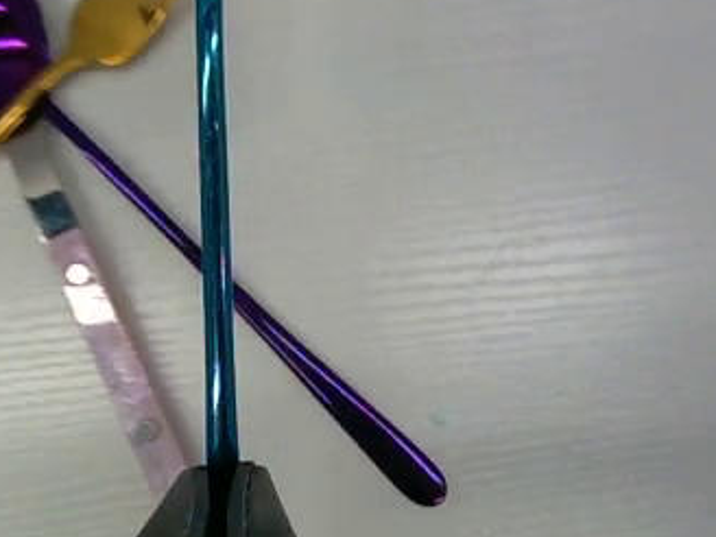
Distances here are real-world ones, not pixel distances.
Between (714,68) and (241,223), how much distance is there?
0.436 feet

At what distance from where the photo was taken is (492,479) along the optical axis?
0.234m

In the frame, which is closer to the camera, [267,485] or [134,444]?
[267,485]

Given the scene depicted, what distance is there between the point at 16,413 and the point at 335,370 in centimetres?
9.2

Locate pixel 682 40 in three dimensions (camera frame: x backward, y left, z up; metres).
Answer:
(-0.249, -0.086, 0.060)

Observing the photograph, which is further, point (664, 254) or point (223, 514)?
point (664, 254)

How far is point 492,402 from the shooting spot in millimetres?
237

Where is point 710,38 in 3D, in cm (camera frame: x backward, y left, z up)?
(-24.9, -9.3, 6.0)

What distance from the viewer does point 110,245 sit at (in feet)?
0.792

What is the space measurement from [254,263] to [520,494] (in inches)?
3.78

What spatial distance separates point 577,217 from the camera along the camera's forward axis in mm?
243

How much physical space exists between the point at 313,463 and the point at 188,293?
0.193 ft

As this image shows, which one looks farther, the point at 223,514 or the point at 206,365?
the point at 206,365

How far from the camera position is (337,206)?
0.798ft

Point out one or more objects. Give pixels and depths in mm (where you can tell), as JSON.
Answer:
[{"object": "blue fork", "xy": [212, 171]}, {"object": "counter", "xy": [647, 171], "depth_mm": 245}]

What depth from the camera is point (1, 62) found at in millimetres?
234

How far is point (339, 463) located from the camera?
0.234 metres

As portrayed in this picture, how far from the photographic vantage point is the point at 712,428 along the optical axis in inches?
9.30
